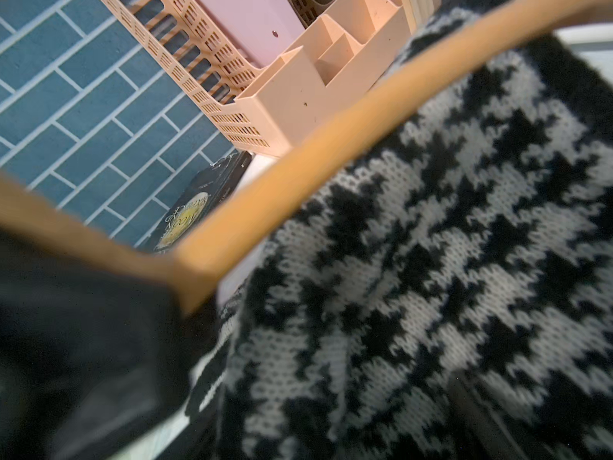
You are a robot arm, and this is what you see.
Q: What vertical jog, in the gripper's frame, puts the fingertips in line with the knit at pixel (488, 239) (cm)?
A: Up 4.8 cm
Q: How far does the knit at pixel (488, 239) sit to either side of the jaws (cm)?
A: Right 5.0 cm
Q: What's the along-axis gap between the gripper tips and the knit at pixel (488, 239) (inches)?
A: 0.7 in
